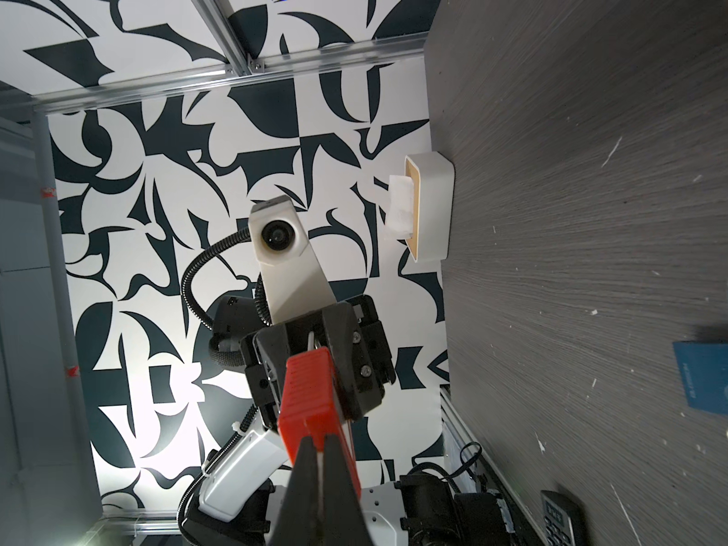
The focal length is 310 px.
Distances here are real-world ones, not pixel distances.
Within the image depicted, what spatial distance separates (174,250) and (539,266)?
29.36 inches

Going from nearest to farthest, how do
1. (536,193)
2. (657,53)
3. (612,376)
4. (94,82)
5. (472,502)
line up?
(657,53)
(612,376)
(536,193)
(472,502)
(94,82)

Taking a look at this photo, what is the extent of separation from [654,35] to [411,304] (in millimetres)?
586

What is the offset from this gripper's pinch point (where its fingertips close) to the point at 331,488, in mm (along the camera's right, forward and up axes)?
(7, -22, 5)

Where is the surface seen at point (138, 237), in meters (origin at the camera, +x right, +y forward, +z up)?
(-0.568, 0.696, 0.084)

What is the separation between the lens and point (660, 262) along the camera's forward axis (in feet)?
0.740

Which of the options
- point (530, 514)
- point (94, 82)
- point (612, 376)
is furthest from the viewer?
point (94, 82)

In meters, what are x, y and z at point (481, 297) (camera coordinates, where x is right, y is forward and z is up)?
(0.173, 0.496, -0.036)

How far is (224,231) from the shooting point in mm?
714

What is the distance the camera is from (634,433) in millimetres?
256

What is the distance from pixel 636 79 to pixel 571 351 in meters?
0.204

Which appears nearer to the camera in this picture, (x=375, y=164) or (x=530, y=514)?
(x=530, y=514)

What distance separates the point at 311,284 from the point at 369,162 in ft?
1.922

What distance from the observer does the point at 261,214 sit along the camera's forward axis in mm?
186

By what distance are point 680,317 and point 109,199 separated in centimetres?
97.2

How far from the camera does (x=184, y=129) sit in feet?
2.286

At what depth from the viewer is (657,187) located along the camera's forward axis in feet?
0.734

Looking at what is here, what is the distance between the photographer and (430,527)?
1.357ft

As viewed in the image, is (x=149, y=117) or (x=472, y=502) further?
(x=149, y=117)

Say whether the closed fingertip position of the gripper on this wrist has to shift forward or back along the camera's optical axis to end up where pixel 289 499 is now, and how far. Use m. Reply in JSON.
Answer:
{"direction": "back", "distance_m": 0.027}

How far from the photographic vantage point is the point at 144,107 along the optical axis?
2.252 ft

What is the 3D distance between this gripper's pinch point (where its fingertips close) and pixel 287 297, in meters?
0.129

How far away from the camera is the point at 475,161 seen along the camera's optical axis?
0.477m

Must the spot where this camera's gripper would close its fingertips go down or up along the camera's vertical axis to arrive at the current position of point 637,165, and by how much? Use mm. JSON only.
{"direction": "up", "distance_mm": 119}

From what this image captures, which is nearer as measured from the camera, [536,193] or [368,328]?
[368,328]

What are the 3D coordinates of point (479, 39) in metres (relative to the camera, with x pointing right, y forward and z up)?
(0.146, 0.429, 0.285)

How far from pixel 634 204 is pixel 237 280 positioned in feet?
2.278
